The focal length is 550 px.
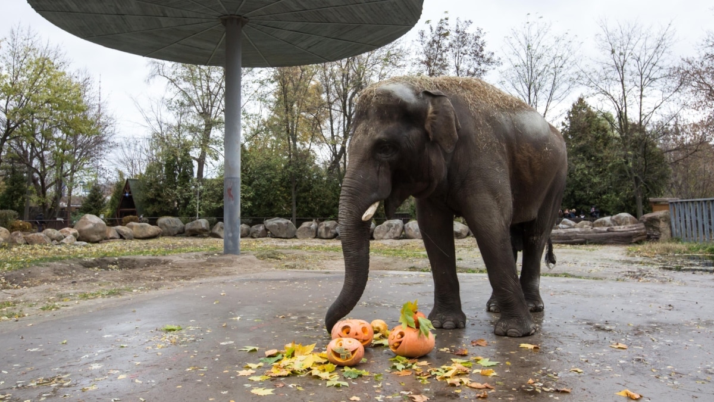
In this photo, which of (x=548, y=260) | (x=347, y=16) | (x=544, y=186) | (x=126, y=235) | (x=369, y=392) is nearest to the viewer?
(x=369, y=392)

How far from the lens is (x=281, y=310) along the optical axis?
21.0 feet

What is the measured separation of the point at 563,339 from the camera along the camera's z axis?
193 inches

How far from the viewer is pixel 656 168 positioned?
29.9m

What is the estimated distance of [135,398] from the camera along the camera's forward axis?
3393mm

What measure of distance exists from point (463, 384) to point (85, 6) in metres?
13.9

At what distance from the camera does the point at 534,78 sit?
109ft

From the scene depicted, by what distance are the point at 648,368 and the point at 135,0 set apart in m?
13.3

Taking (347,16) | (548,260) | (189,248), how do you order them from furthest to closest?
1. (189,248)
2. (347,16)
3. (548,260)

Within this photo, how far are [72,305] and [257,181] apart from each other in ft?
81.0

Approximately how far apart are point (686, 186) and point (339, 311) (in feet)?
127

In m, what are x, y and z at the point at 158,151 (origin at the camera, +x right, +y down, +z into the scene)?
(-12.18, -3.03, 33.84)

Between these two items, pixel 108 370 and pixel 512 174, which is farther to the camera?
pixel 512 174

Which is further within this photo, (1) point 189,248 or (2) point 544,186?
(1) point 189,248

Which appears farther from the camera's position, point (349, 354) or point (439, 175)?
point (439, 175)

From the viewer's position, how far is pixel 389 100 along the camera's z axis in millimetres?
4715

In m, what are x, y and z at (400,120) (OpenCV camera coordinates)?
(0.38, -0.70, 4.76)

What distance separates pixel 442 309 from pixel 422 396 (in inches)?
89.2

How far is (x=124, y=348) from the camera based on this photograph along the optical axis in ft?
15.3

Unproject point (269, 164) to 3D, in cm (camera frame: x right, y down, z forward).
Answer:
(-505, -209, 3173)

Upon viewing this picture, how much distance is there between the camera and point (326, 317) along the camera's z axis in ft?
15.4

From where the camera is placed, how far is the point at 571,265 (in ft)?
42.6

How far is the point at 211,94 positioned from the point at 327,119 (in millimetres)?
7664
